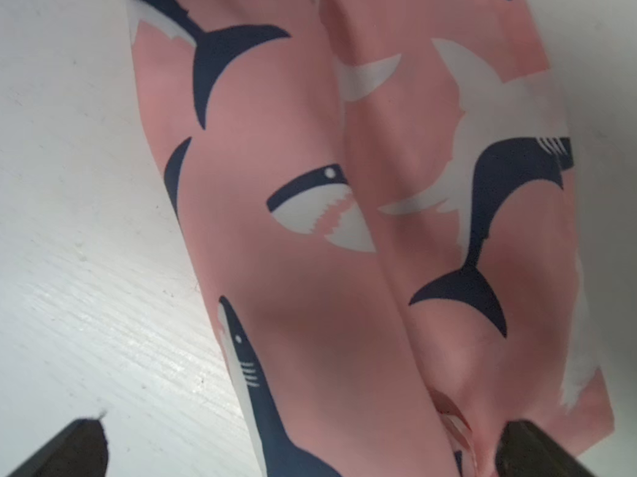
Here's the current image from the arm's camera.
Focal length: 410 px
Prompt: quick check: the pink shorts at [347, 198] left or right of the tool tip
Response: right

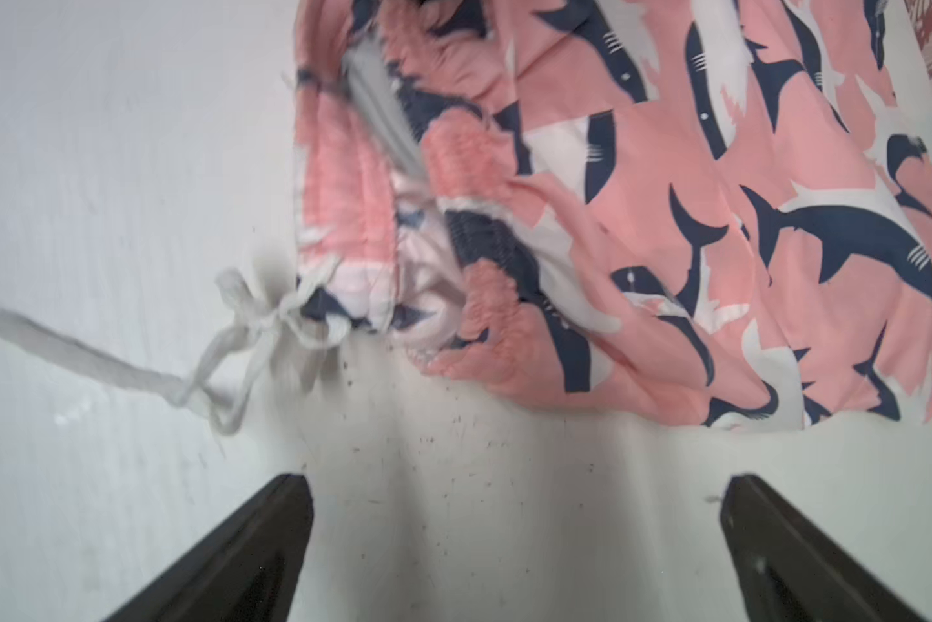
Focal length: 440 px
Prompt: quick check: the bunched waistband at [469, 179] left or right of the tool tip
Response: left

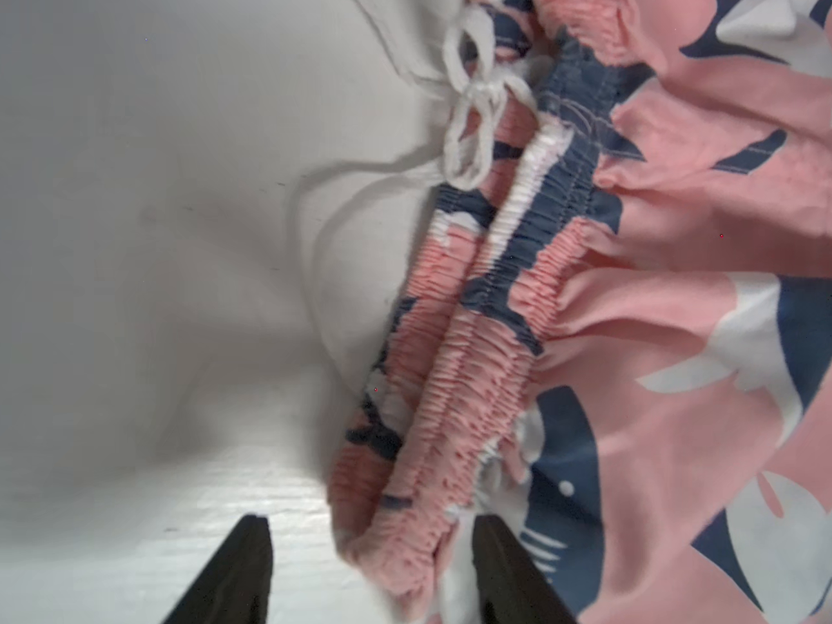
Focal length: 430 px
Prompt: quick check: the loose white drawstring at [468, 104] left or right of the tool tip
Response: right

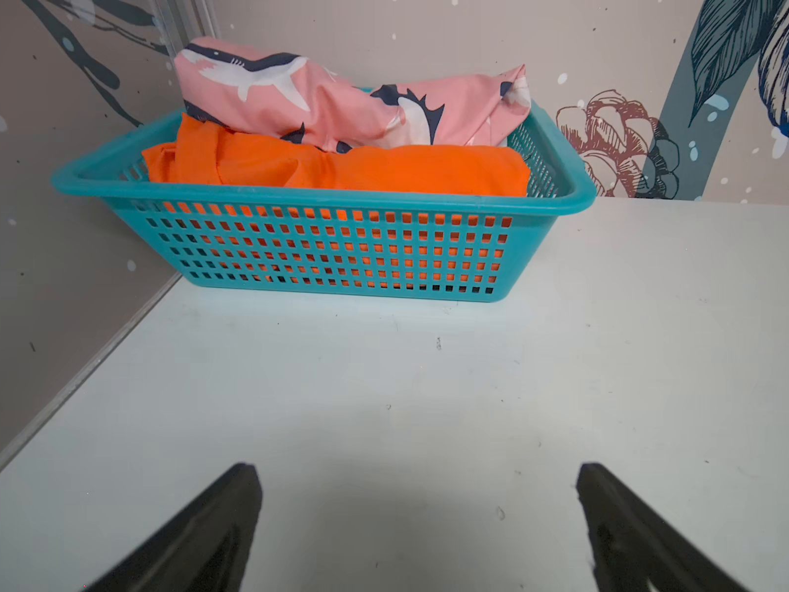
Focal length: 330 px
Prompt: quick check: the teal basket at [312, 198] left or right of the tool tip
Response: left

